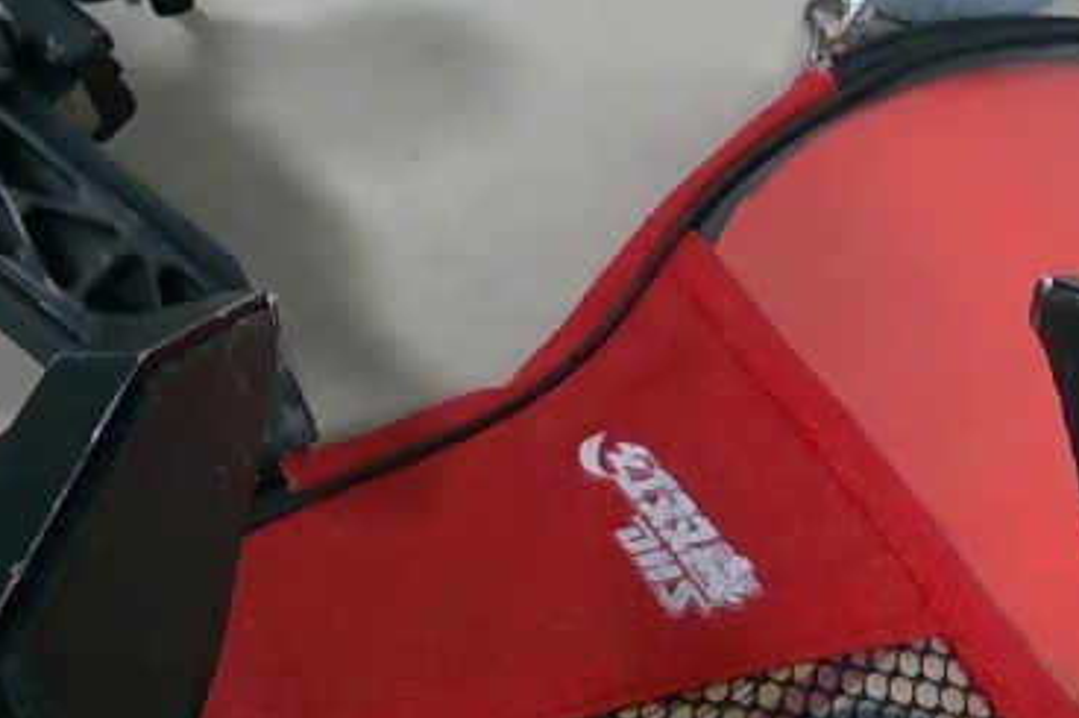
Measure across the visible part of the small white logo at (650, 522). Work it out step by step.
Physical size ≈ 3.6 cm
Edge pixels: (581, 443), (728, 611)
Size in the image = √((728 - 581)² + (611 - 443)²) = 223 px
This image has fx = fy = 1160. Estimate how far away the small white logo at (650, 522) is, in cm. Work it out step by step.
Depth = focal length × physical size / size in the image = 1160 × 3.6 / 223 = 18.7 cm
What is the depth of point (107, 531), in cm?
6.8
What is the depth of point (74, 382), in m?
0.076
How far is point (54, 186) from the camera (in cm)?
14.9
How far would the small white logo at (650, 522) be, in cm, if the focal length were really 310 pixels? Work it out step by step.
Depth = focal length × physical size / size in the image = 310 × 3.6 / 223 = 5.0 cm
